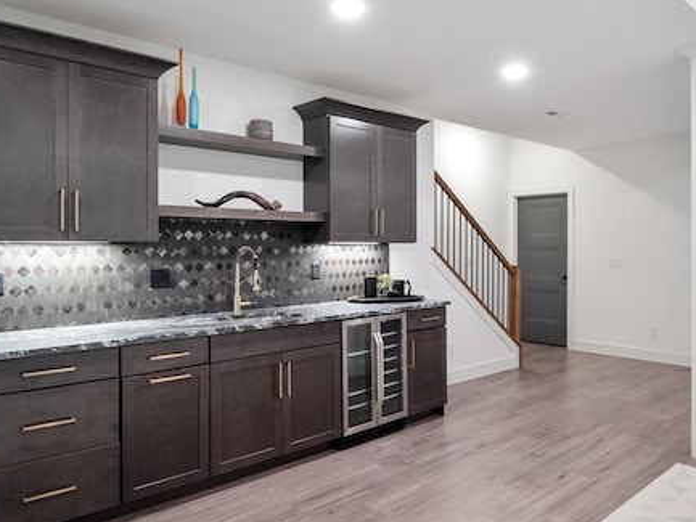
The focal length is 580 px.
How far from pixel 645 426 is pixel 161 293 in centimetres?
357

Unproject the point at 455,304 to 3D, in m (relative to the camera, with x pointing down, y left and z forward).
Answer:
(0.43, -1.08, 5.69)

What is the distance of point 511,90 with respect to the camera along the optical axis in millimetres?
4587

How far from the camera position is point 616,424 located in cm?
422

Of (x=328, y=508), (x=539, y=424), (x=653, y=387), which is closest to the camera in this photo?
(x=328, y=508)

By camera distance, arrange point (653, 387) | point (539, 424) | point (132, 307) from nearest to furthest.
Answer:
1. point (132, 307)
2. point (539, 424)
3. point (653, 387)

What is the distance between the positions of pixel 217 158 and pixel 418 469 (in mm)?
2422

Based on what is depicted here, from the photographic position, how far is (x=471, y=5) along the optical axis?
3.07 m

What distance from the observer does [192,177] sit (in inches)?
153

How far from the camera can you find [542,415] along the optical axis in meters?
4.51

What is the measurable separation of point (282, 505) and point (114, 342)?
119cm

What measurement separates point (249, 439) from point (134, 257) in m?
1.30

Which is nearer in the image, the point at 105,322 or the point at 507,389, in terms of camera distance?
the point at 105,322

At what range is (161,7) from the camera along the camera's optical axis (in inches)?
126

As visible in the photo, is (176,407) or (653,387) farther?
(653,387)

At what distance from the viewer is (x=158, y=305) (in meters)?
3.71

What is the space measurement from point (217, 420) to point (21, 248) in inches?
55.2

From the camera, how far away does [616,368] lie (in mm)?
6199

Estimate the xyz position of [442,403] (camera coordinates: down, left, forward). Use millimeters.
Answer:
(1143, -763, 4565)

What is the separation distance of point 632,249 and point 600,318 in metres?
0.96

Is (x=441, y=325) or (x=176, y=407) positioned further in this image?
(x=441, y=325)

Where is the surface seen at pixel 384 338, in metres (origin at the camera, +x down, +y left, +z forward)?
(0.56, -0.27, 4.17)

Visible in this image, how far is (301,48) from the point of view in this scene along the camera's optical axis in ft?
12.4
